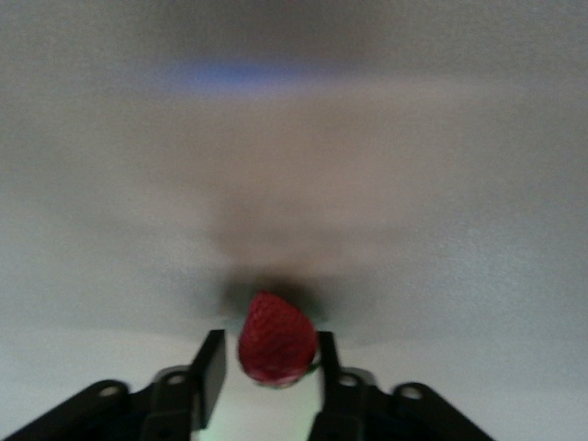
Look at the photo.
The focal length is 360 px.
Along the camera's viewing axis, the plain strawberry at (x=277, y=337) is 12.8 cm out.
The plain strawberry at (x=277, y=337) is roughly 3.0 cm across.
